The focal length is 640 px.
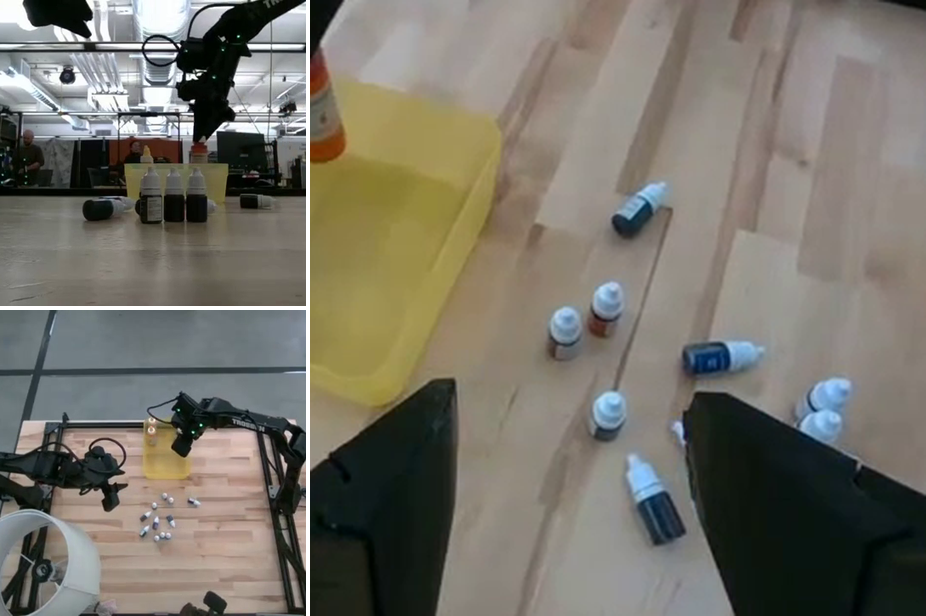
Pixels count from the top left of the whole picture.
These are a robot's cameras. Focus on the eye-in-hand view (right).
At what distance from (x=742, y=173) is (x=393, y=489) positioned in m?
0.439

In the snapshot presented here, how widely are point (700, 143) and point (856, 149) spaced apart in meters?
0.115

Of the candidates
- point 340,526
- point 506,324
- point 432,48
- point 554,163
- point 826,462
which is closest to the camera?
point 340,526

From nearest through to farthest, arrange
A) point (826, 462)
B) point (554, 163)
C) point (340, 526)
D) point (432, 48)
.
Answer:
point (340, 526), point (826, 462), point (554, 163), point (432, 48)

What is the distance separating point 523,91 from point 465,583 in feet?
1.151

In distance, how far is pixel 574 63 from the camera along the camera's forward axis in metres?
0.505

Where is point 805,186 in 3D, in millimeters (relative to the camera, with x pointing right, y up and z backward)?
(130, 86, -475)

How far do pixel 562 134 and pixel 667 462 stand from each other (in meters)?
0.248

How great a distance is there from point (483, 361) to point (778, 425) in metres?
0.306

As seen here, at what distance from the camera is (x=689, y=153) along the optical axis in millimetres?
476

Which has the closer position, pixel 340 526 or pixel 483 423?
pixel 340 526

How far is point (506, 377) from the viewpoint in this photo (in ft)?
1.239

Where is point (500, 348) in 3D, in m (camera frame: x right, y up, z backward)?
(-0.073, -0.025, -0.386)

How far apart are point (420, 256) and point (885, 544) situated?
0.381 metres

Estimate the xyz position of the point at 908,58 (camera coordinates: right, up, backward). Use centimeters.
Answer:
(23.3, 20.4, -55.2)

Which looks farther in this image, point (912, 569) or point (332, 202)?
point (332, 202)

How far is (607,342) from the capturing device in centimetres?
39.8

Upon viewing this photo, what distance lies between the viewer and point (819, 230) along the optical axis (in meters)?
0.459

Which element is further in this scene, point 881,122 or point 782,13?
point 782,13

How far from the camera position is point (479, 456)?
0.354 m

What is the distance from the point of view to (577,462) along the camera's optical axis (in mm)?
361

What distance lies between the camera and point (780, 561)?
0.080 m

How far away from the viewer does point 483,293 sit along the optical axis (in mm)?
401
